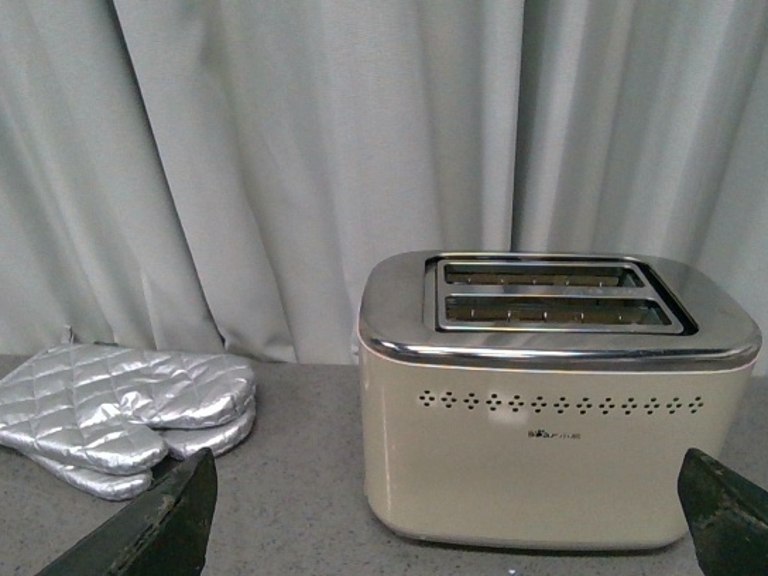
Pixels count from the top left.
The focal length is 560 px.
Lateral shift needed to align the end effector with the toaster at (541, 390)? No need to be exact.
right by 3 inches

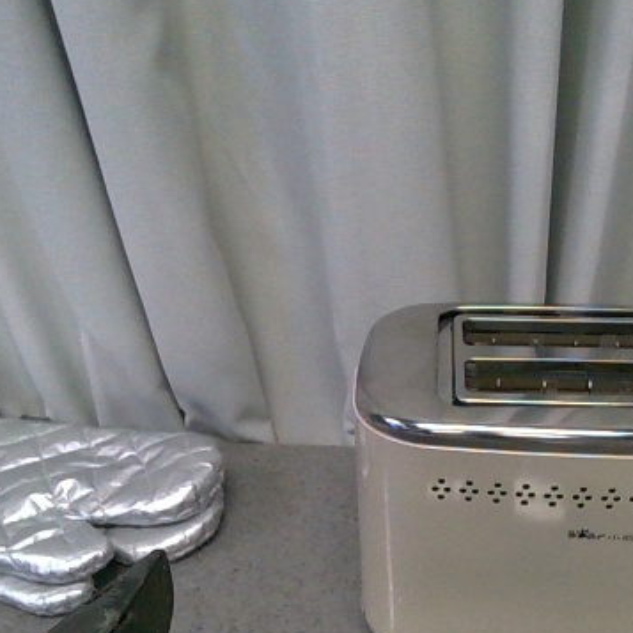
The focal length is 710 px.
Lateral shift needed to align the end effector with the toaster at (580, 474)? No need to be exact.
right by 3 inches

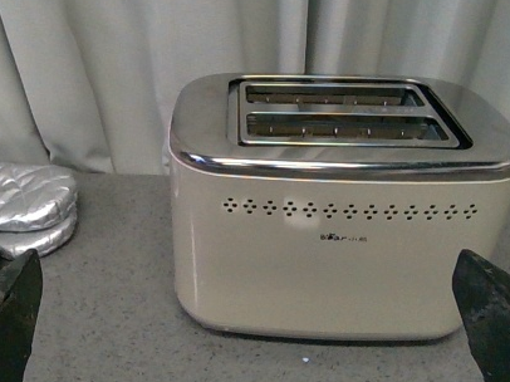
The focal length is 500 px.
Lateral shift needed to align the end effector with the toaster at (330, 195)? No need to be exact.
right by 3 inches

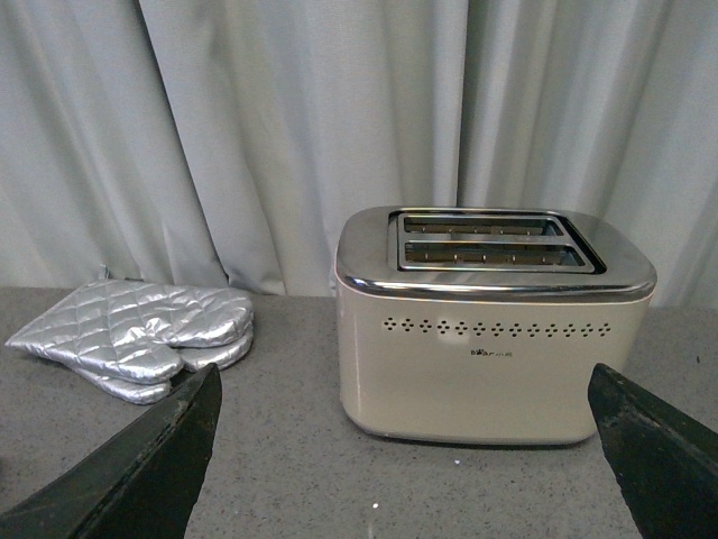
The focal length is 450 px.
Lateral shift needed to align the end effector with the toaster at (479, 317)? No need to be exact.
right by 3 inches

